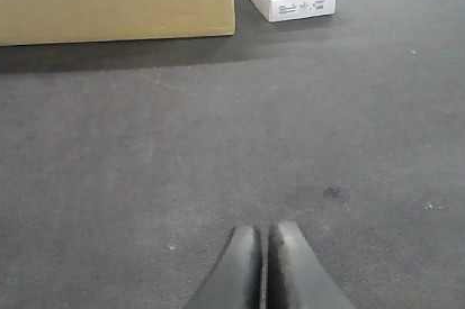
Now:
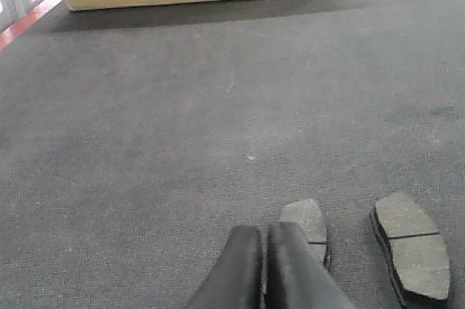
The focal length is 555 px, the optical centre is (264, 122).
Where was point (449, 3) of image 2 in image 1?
[344, 58]
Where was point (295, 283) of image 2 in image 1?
on the gripper
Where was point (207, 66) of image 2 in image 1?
[126, 130]
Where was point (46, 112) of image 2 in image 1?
out of view
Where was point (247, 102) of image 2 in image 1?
[165, 178]
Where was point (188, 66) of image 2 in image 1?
[108, 130]
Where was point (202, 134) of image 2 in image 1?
[126, 218]
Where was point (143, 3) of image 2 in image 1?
[57, 41]
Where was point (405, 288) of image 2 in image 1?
out of view
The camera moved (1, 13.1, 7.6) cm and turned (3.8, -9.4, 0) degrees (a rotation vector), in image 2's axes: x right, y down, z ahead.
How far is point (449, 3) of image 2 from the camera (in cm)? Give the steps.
Match in image 1: (344, 58)
Lens distortion: small
Without the rotation = (344, 58) rotated by (-3.8, 9.4, 0) degrees = (439, 93)
Parallax in y = 93 - 3 = 90 px
Pixels from centre = 93 - 122 = -29 px
Depth = (focal length × move down - pixels from centre × move ahead) / parallax = (555 × 13.1 - (-29) × 7.6) / 90 = (7270.5 - (-220.4)) / 90 = 7490.9 / 90 = 83.2 cm
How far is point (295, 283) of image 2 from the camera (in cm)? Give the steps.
Match in image 1: it moves with the camera, so can't triangulate
Depth ≈ 9.1 cm
